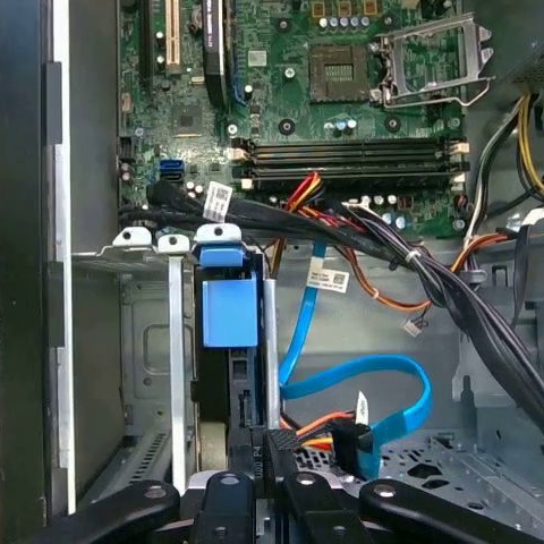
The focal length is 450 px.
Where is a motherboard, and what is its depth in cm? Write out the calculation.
Position in the image: (249, 95)
Endpoints: (120, 118), (462, 118)
Size in the image = 462 − 120 = 342 px
Real size ≈ 24.5 cm
Depth = focal length × real size / size in the image = 450 × 24.5 / 342 = 32.2 cm
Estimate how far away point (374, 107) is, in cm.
31.9
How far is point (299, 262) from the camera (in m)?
0.329
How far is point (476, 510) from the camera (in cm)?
22.2
